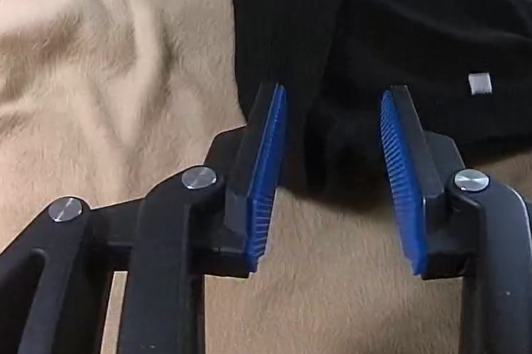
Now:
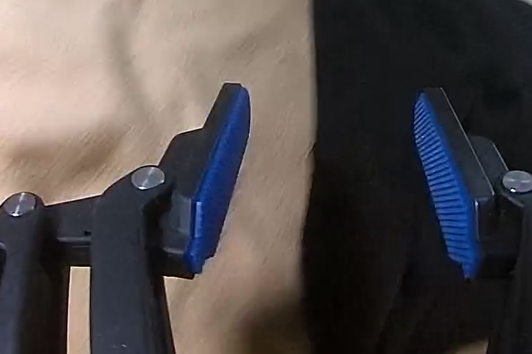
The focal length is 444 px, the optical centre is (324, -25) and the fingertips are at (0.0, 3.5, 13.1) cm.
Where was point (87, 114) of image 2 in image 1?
[53, 6]
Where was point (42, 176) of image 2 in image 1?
[22, 60]
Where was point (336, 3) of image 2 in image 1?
out of view
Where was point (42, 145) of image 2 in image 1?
[19, 35]
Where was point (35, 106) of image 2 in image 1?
[13, 10]
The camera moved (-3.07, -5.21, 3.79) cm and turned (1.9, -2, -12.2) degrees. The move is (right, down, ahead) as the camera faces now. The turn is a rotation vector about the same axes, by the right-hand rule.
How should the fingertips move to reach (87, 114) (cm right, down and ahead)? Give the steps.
Match in image 1: (53, 6)
Lens distortion: too large to triangulate
Depth ≈ 12.9 cm
Right of the camera ≈ -8.0 cm
Down from the camera ≈ 4.7 cm
Offset = (right, down, depth) − fingertips = (-8.0, 4.7, 12.9) − (0.0, 3.5, 13.1) = (-8.0, 1.2, -0.2) cm
If I closed now, would that point be between the fingertips? no
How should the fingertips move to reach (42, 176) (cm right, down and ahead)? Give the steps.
Match in image 1: (22, 60)
Lens distortion: too large to triangulate
Depth ≈ 11.1 cm
Right of the camera ≈ -9.1 cm
Down from the camera ≈ 6.5 cm
Offset = (right, down, depth) − fingertips = (-9.1, 6.5, 11.1) − (0.0, 3.5, 13.1) = (-9.1, 3.0, -2.0) cm
If I closed now, would that point be between the fingertips? no
